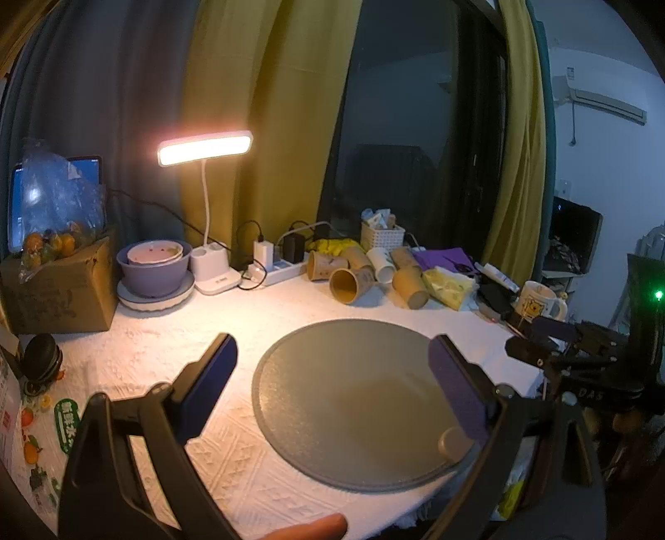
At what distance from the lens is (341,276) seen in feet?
1.761

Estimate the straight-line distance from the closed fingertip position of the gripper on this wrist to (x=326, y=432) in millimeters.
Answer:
185

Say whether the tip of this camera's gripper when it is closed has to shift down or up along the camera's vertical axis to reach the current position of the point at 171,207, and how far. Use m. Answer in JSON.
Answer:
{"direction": "up", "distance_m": 0.165}

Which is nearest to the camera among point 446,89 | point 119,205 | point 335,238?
point 119,205

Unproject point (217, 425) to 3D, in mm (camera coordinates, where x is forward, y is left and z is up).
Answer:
(225, 126, -176)

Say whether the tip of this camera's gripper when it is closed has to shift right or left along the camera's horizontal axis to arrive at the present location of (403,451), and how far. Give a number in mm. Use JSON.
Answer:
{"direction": "right", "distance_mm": 81}

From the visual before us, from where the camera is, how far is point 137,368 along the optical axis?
260mm

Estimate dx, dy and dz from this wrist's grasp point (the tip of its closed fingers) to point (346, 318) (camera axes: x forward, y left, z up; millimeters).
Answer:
(345, -29, -60)

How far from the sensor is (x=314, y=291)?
56.5 centimetres

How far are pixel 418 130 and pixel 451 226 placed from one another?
1.816ft

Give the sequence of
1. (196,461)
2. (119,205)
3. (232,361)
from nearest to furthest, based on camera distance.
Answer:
(232,361)
(196,461)
(119,205)

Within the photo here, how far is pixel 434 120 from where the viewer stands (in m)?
0.931

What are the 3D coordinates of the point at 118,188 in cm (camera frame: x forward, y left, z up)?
(39.5, 47.0, 17.8)

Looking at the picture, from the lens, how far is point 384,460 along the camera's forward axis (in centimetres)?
21.0

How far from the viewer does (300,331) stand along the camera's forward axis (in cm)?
41.8

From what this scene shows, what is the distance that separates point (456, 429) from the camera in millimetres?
232

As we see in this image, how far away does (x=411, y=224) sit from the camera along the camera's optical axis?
1.058 meters

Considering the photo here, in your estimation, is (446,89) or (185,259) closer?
(185,259)

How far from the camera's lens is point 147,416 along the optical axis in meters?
0.054

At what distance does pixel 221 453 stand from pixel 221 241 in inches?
17.79

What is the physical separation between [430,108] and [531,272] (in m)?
0.921

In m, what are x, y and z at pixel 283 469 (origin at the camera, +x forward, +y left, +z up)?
(0.193, 0.047, -0.201)

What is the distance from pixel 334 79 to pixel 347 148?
0.792 ft

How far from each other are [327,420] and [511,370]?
1.105 feet

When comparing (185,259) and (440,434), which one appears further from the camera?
(185,259)

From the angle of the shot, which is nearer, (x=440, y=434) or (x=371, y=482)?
(x=371, y=482)

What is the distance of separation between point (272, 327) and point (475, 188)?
3.768 ft
